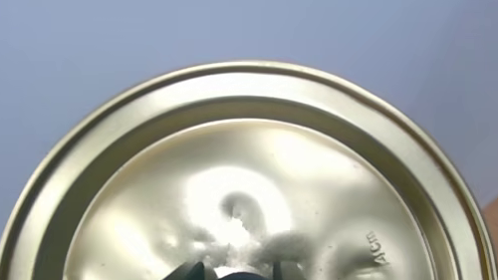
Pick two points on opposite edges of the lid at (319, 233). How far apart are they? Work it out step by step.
Physical size ≈ 17.3 cm
Edge pixels: (19, 199), (492, 254)
Size in the image = sqrt((492 - 19)^2 + (254 - 199)^2) = 476 px
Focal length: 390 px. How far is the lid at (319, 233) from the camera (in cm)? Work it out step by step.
Depth = focal length * physical size / size in the image = 390 * 17.3 / 476 = 14.2 cm
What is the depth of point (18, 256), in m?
0.141
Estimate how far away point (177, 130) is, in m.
0.150
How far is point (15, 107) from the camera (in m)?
0.265
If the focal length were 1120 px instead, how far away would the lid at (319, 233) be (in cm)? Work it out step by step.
Depth = focal length * physical size / size in the image = 1120 * 17.3 / 476 = 40.7 cm
